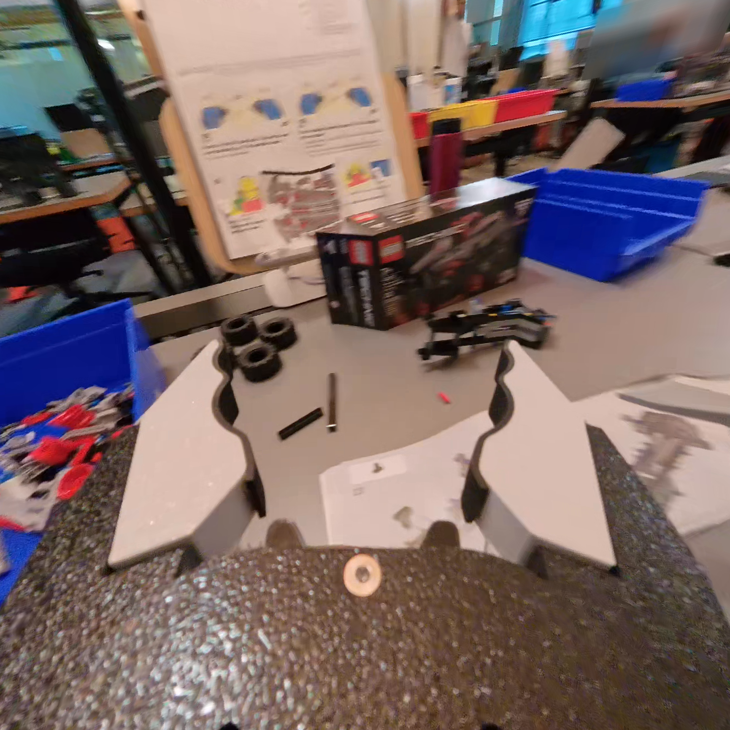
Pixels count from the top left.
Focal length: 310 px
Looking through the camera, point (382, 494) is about 27.0 cm away.
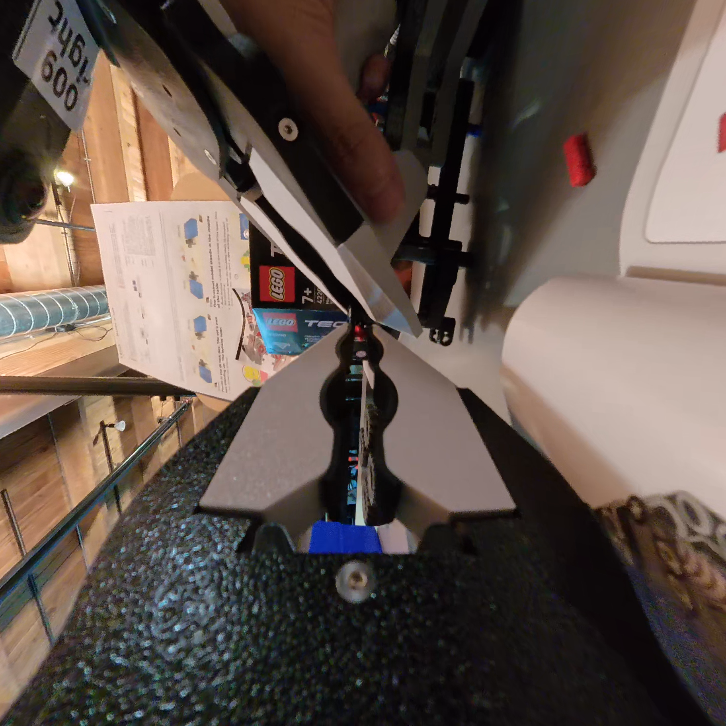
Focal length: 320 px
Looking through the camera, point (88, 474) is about 336.5 cm away.
